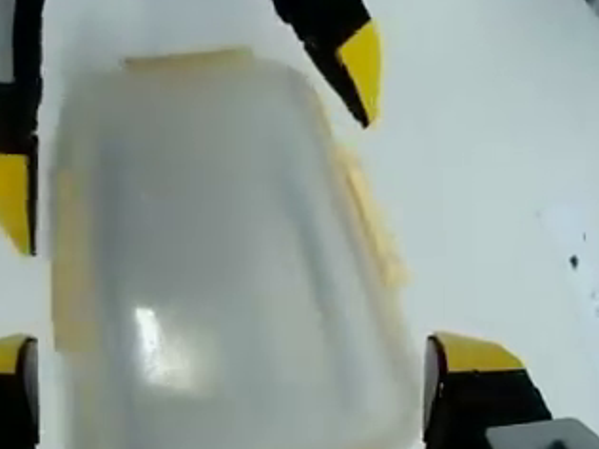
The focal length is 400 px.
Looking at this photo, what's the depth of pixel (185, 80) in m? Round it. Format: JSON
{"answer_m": 0.25}
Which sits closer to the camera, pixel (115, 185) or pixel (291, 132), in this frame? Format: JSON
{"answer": "pixel (115, 185)"}
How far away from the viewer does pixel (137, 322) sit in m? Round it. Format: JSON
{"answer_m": 0.18}
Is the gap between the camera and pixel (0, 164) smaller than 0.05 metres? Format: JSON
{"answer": false}
